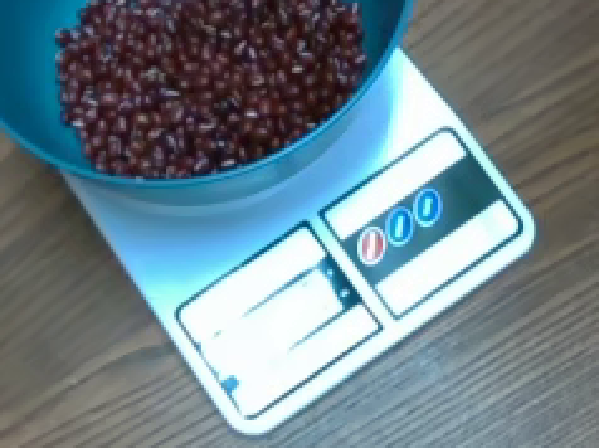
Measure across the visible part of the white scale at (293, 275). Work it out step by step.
Actual size ≈ 15.4 cm
Edge pixels: (154, 314), (453, 114)
Size in pixels = sqrt((453 - 154)^2 + (314 - 114)^2) = 360 px
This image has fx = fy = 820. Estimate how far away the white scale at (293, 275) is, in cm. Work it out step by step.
Distance = focal length * actual size / size in pixels = 820 * 15.4 / 360 = 35.1 cm
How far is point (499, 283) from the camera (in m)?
0.35
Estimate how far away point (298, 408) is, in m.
0.34
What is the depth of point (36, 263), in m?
0.38
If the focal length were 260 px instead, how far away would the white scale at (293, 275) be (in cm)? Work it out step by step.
Distance = focal length * actual size / size in pixels = 260 * 15.4 / 360 = 11.1 cm
